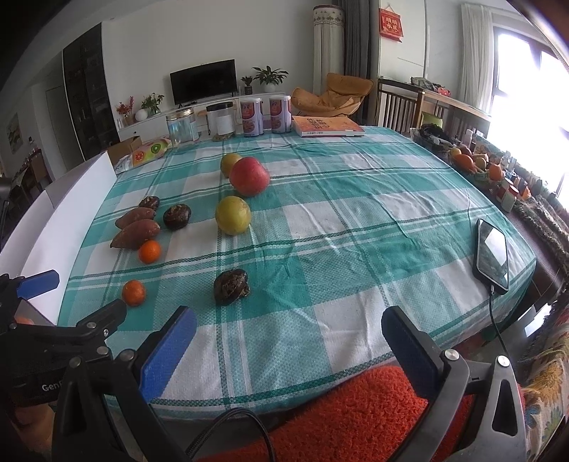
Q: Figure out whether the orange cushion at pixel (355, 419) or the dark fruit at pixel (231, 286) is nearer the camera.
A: the orange cushion
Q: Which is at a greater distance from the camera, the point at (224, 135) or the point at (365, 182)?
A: the point at (224, 135)
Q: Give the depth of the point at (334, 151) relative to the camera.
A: about 19.9 in
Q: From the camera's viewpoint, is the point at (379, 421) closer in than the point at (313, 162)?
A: yes
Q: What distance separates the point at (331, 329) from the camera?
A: about 7.8 in
